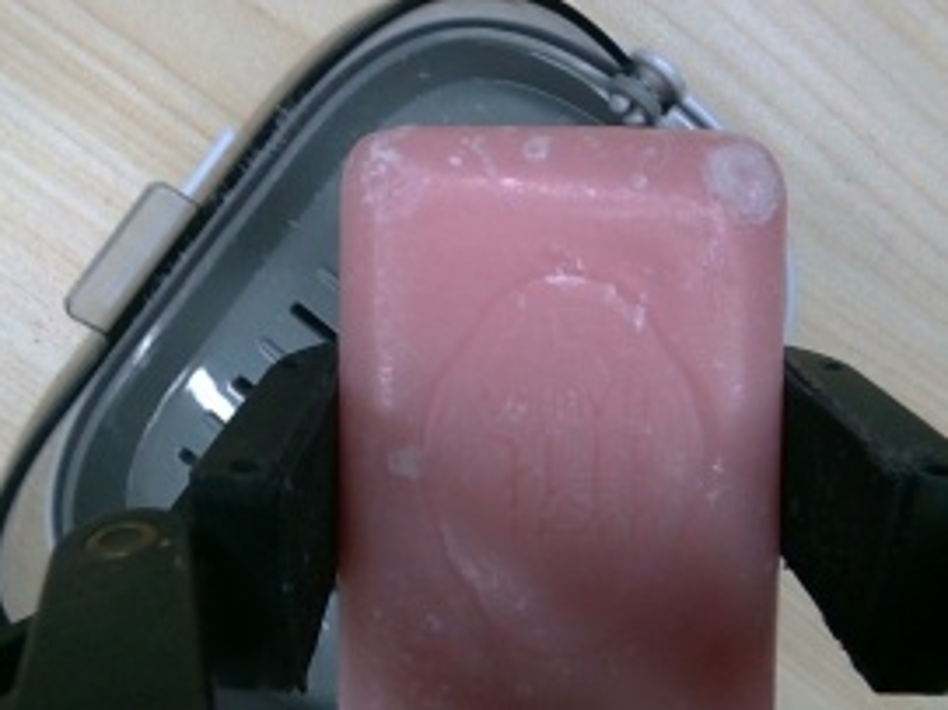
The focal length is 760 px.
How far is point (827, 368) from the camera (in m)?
0.091
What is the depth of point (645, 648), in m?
0.084
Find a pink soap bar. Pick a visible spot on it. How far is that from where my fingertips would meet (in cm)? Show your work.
Where the fingertips would meet: at (545, 393), depth ≈ 11.2 cm
Pink soap bar: at (564, 253), depth ≈ 8.2 cm
Forward = object depth − fingertip depth = 8.2 − 11.2 = -3.0 cm
Right of the fingertips ≈ 0.0 cm
Down from the fingertips ≈ -1.7 cm
Total distance = √(forward² + right² + down²) = √((-3.0)² + 0.0² + (-1.7)²) = 3.4 cm
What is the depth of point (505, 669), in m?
0.085
